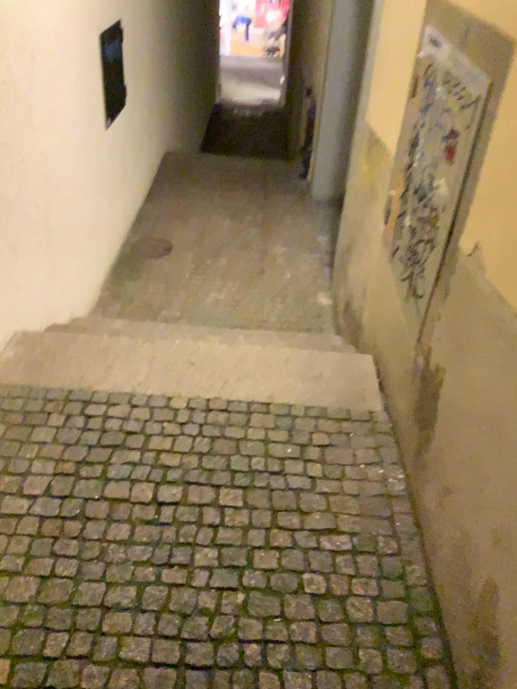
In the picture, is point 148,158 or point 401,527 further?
point 148,158

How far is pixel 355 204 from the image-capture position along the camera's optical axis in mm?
2895

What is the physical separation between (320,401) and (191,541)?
71 cm

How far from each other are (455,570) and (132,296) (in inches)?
103

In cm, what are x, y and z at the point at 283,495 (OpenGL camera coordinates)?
(7, -45, -163)

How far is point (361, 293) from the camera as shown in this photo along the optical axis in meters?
2.69

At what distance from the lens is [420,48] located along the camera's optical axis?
1780mm

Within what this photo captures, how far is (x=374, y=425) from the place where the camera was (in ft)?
6.21

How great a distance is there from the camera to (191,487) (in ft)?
5.36

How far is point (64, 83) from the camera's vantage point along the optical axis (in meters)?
2.57

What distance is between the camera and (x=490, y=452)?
111 centimetres

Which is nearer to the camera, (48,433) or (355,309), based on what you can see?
(48,433)

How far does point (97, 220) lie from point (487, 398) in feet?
8.76

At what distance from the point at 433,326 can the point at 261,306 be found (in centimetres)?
198

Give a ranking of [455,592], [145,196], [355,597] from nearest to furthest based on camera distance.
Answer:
[455,592] < [355,597] < [145,196]

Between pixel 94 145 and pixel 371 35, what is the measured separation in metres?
1.53

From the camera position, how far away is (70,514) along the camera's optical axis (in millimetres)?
1518

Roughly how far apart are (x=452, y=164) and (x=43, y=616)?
1.43 m

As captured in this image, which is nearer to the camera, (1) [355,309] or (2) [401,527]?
(2) [401,527]

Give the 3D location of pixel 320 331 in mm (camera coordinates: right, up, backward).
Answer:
(355, 34, -3236)

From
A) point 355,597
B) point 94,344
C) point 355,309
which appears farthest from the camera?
point 355,309

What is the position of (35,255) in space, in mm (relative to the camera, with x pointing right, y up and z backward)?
(-920, 337, -2377)

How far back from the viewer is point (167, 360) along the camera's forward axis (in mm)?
2164
